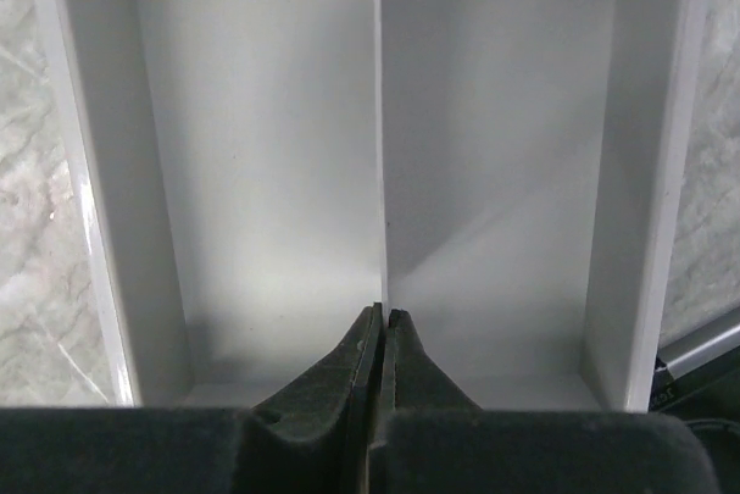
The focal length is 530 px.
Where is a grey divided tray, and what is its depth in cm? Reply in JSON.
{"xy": [363, 133], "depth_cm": 16.4}
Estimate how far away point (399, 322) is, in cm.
12.8
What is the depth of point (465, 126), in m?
0.165
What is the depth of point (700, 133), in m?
0.176
